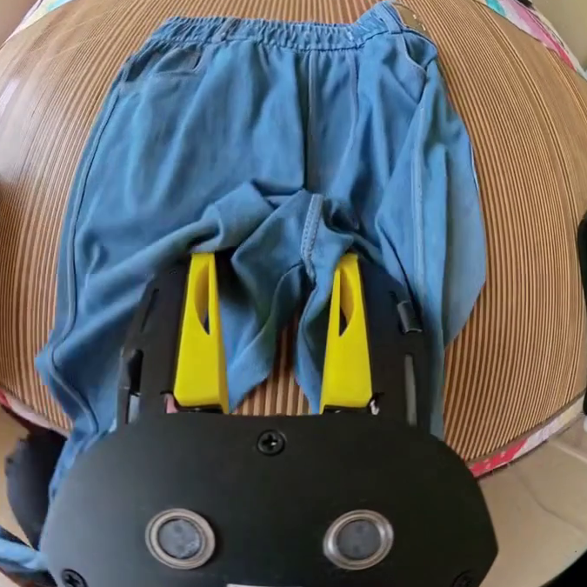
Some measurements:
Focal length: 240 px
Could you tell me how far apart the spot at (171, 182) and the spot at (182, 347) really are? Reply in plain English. Straight-line distance, the spot at (171, 182) to the spot at (182, 347): 11.6 centimeters.
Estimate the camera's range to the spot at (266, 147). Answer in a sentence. The estimated depth of the spot at (266, 147) from the camera is 14.0 centimeters.
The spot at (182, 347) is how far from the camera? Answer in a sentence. From where the picture was taken, the spot at (182, 347) is about 7.3 centimeters away.
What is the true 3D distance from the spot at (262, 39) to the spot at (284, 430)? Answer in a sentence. The distance of the spot at (262, 39) from the spot at (284, 430) is about 27.0 centimeters.
